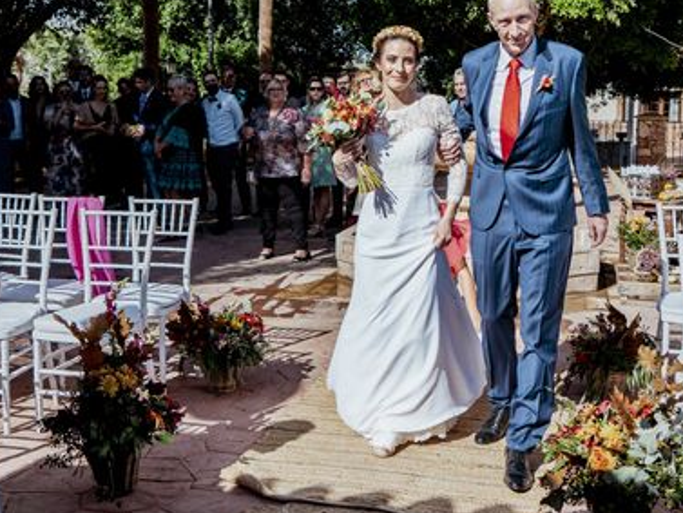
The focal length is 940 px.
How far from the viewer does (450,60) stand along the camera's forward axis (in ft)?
63.9

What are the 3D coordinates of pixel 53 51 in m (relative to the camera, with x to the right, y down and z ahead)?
(-14.52, -10.33, 47.28)

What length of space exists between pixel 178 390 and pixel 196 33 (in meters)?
24.3

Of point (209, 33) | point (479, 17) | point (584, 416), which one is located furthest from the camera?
point (209, 33)

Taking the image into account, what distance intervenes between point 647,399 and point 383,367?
55.5 inches

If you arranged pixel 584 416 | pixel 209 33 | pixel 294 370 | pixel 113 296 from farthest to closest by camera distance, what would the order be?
1. pixel 209 33
2. pixel 294 370
3. pixel 113 296
4. pixel 584 416

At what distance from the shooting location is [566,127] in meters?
4.35

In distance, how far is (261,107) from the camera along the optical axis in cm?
1017

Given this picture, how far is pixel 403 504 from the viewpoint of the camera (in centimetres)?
419

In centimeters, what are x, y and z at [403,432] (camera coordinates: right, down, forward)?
(31, 87, 476)

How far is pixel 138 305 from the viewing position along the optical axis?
542 centimetres

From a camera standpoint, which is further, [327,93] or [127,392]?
[327,93]

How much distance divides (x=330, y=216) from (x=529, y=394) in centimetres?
791

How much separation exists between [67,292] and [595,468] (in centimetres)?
353

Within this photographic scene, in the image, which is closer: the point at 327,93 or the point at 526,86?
the point at 526,86

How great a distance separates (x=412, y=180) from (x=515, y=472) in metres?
1.52

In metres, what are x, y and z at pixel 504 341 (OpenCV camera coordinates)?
(0.79, 0.41, 4.60)

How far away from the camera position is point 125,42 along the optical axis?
3016 cm

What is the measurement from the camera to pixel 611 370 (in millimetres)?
5034

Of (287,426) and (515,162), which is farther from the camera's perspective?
(287,426)

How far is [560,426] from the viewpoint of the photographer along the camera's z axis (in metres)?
3.86

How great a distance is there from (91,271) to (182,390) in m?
0.92

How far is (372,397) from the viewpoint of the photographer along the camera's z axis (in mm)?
4841
